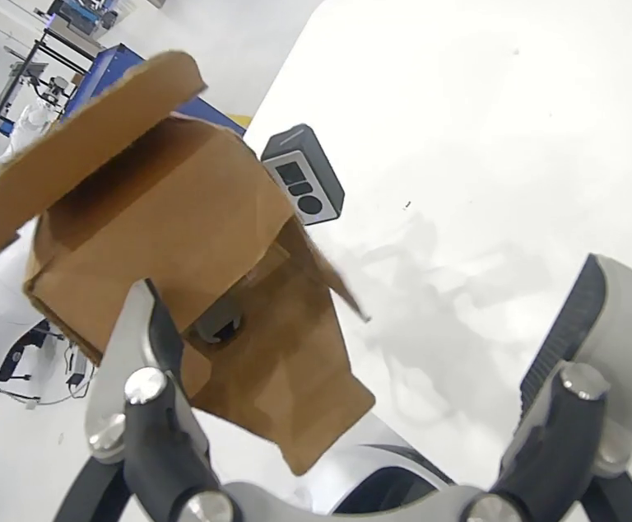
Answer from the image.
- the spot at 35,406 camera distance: 3148mm
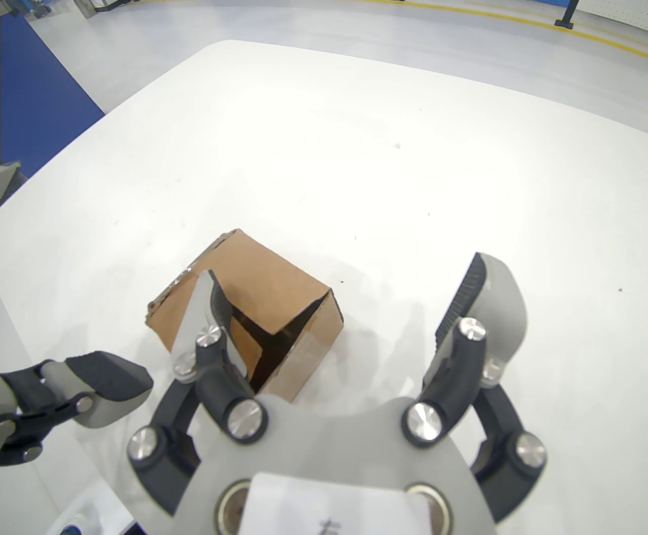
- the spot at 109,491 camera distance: 154mm
